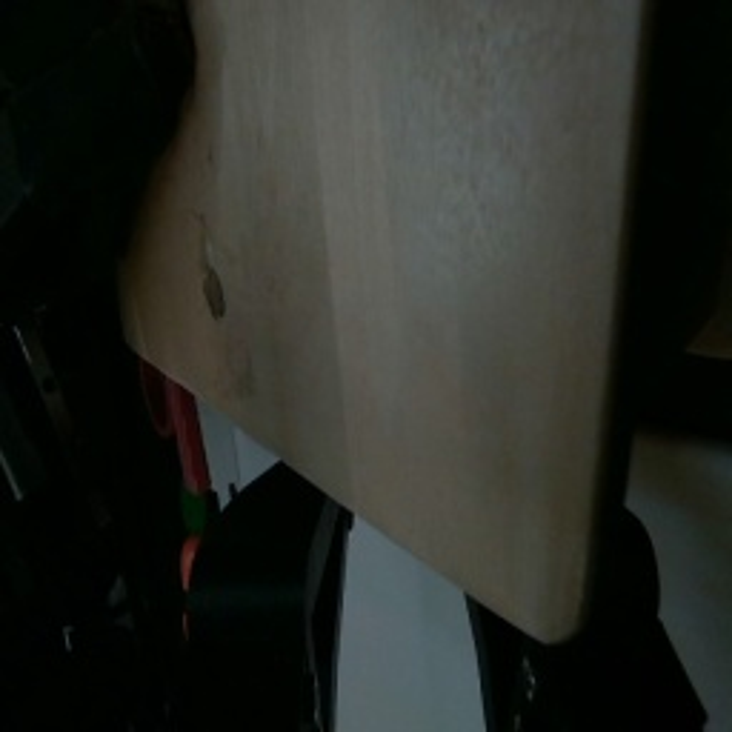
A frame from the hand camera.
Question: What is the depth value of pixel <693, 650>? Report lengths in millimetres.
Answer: ~150 mm

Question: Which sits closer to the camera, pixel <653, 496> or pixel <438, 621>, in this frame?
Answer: Pixel <653, 496>

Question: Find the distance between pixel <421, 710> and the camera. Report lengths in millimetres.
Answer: ~270 mm

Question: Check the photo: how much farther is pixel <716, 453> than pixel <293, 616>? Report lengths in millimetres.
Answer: ~64 mm

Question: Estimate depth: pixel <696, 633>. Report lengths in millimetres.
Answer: ~148 mm

